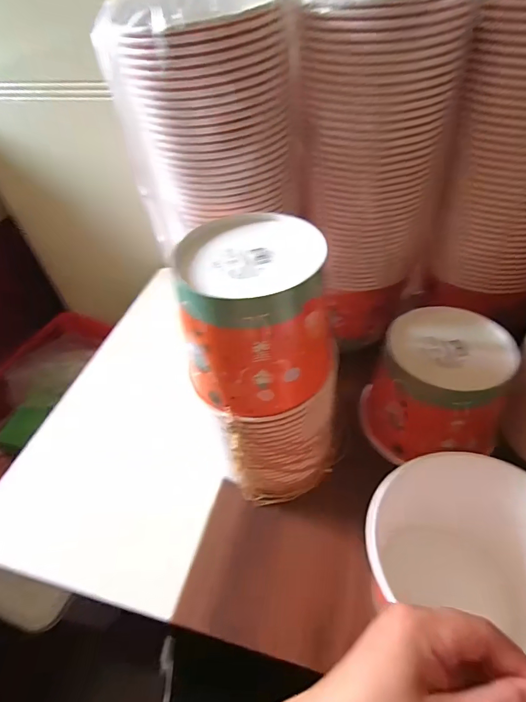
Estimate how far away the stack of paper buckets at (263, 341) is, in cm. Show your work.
Edge pixels: (245, 214), (275, 503)
Actual size ≈ 31.5 cm
Size in the image = √((275 − 245)² + (503 − 214)²) = 291 px
Focal length ≈ 410 px
Depth = focal length × actual size ÷ size in the image = 410 × 31.5 ÷ 291 = 44.4 cm
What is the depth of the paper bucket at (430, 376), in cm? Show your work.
Edge pixels: (364, 387), (508, 387)
Actual size ≈ 17.3 cm
Size in the image = 508 − 364 = 144 px
Depth = focal length × actual size ÷ size in the image = 410 × 17.3 ÷ 144 = 49.3 cm
